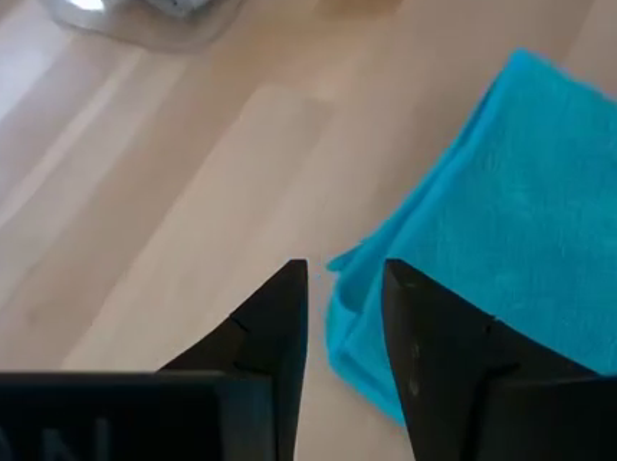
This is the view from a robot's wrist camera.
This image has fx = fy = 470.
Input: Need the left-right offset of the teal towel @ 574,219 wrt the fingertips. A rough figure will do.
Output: About 10cm to the right.
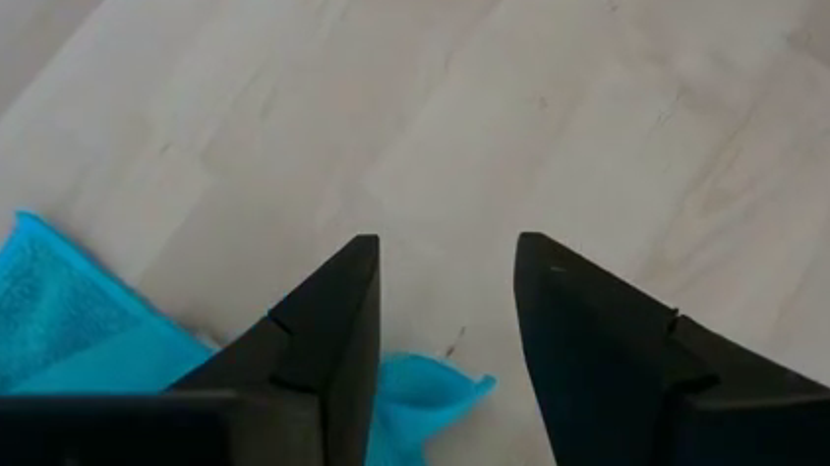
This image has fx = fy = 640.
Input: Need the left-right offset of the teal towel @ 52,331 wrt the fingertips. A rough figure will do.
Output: About 13cm to the left.
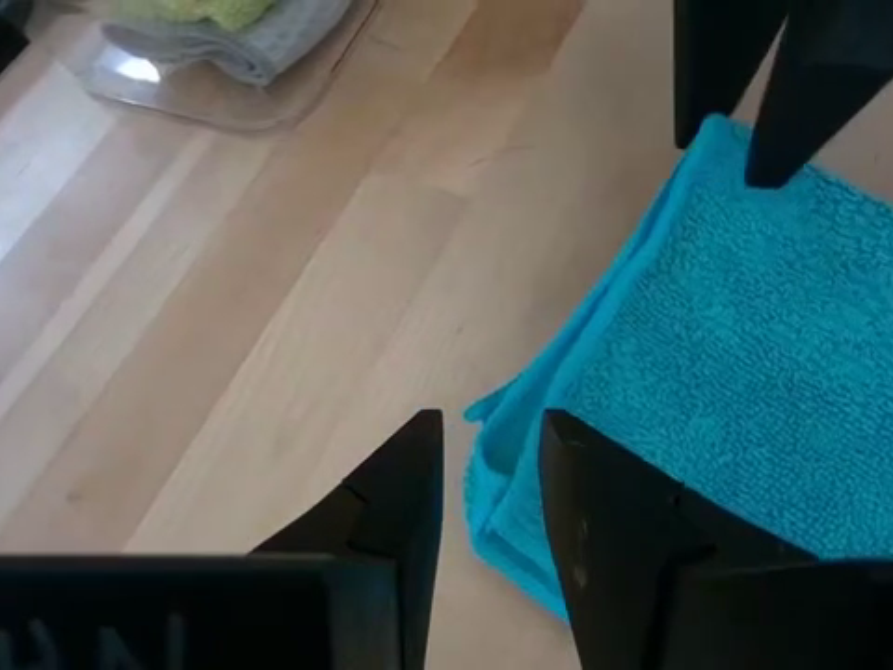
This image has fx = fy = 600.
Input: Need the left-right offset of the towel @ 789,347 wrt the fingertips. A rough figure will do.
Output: About 9cm to the right.
